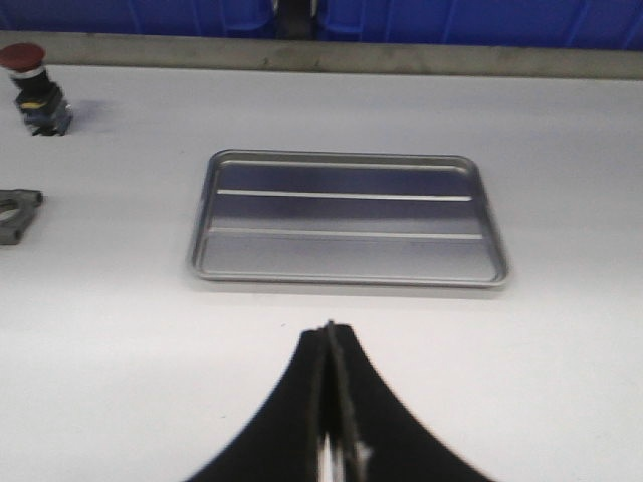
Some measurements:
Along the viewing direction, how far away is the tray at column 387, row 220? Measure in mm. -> 402 millimetres
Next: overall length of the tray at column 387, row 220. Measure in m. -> 0.237 metres
